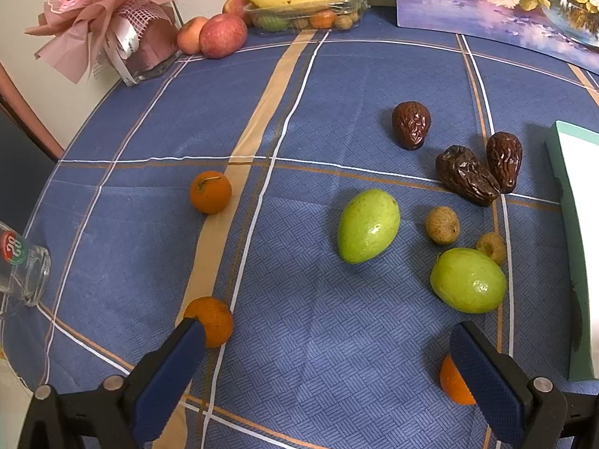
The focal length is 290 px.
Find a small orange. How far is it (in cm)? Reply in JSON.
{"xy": [210, 311], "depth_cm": 17.6}
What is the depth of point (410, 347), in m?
0.172
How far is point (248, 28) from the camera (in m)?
0.382
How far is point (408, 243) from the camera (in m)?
0.204
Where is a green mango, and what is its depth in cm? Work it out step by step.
Pixel: (369, 222)
Edge pixels: (353, 263), (382, 190)
Size in pixels = √((382 − 353)² + (263 − 190)²) = 79 px
Actual size ≈ 5.1 cm
Distance from the camera = focal length × actual size / size in pixels = 290 × 5.1 / 79 = 18.7 cm
